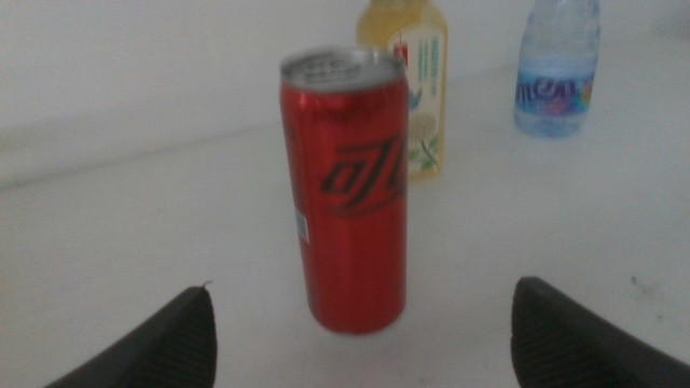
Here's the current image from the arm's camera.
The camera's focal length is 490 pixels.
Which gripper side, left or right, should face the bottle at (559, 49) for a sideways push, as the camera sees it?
Right.
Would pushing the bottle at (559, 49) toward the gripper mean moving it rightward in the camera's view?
No.
